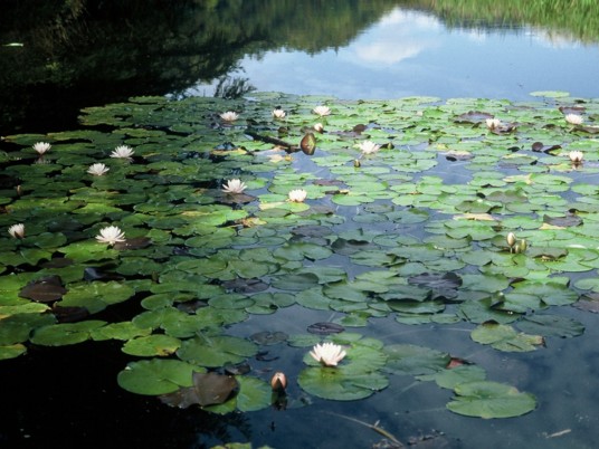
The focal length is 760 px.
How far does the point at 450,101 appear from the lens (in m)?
5.83

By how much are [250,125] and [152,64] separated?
3230mm

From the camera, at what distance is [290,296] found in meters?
2.58

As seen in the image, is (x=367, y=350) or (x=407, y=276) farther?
(x=407, y=276)

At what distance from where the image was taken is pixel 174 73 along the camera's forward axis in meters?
7.47

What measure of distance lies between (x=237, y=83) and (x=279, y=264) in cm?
434

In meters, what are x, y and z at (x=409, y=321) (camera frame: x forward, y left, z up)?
(2.42, -0.35, -0.31)

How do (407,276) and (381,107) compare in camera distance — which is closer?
(407,276)

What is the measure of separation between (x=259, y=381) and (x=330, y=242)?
106 centimetres

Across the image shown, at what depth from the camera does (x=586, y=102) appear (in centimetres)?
571

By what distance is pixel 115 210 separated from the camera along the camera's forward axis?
3438mm

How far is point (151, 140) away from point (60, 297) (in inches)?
88.0

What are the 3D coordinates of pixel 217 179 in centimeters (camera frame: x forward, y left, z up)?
(397, 43, 24)

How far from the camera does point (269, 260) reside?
2.87 meters

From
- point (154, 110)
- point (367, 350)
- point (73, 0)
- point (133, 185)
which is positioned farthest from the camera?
point (73, 0)

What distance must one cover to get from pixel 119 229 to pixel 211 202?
0.54 meters

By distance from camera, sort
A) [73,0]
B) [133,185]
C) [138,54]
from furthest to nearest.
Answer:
[73,0]
[138,54]
[133,185]

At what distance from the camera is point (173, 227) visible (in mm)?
3249

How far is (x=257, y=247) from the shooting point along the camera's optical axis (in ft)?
9.89

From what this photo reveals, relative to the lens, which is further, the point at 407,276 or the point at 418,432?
the point at 407,276

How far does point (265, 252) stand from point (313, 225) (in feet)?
1.20

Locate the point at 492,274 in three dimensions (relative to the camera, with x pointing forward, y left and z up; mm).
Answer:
(2726, -695, -179)

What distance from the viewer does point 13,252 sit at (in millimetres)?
2983
